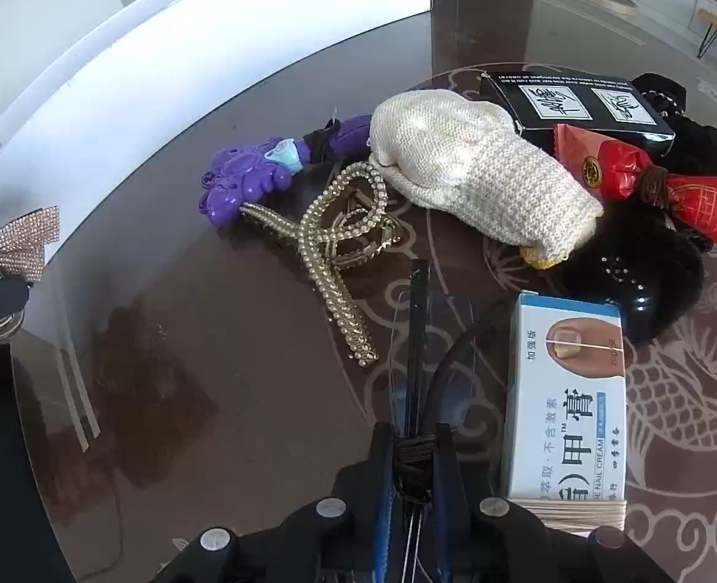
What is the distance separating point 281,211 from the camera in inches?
7.60

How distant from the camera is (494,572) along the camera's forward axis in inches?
2.16

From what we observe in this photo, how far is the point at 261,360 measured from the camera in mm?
156

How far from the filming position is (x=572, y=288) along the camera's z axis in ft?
0.420

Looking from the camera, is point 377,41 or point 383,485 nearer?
point 383,485

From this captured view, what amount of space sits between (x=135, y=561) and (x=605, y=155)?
0.284 meters

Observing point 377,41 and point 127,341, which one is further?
point 377,41

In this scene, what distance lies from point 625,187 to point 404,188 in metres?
0.097

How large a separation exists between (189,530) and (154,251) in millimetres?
153

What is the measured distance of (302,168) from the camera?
0.676 ft

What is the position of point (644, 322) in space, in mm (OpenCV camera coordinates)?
(105, 8, 110)

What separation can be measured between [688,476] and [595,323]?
86mm

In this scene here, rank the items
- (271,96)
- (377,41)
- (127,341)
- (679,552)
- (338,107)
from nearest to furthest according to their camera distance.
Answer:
(679,552), (127,341), (338,107), (271,96), (377,41)

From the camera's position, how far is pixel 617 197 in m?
0.130

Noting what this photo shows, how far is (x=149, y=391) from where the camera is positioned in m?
0.160

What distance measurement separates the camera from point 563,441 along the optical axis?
9.6 cm

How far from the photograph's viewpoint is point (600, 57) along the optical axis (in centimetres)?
23.9

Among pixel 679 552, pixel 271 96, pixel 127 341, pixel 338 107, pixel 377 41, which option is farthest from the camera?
pixel 377 41

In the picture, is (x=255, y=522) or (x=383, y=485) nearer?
(x=383, y=485)

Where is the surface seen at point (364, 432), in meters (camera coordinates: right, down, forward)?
(0.002, 0.053, 0.134)

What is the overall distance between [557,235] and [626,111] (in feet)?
0.365

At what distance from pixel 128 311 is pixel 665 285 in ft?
0.845

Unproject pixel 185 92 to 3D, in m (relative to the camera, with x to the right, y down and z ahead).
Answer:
(-0.135, -0.153, 0.236)
